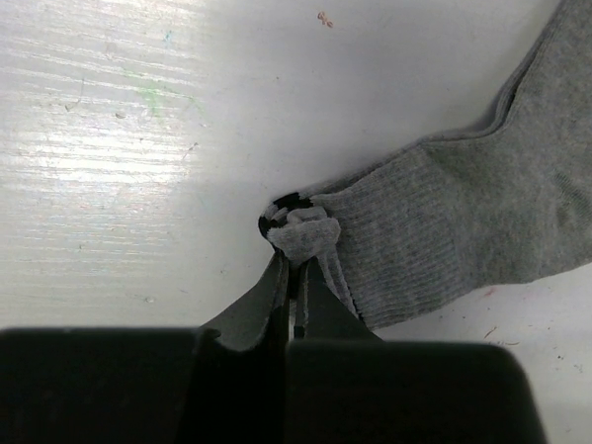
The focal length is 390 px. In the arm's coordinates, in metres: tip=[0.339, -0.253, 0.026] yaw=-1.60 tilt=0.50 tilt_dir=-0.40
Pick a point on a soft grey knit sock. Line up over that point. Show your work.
Soft grey knit sock: pixel (521, 200)
Going straight down, the gripper lands at: (294, 246)
Gap right in the picture ≈ 0.098 m
Gap up in the picture ≈ 0.017 m
Picture right, in the arm's axes = (cos(yaw), sin(yaw)) = (cos(-1.60), sin(-1.60)) = (-0.029, -1.000)
Picture up, in the arm's axes = (-sin(yaw), cos(yaw)) = (1.000, -0.029)
Move = gap right × picture right + gap up × picture up = 0.098 × (-0.029, -1.000) + 0.017 × (1.000, -0.029) = (0.014, -0.098) m
Goal = tip + move = (0.339, -0.253) + (0.014, -0.098) = (0.353, -0.351) m
Distance to move = √(0.014² + (-0.098)²) = 0.099 m
Already lined up (within 0.02 m)? 0.099 ≥ 0.02, so no
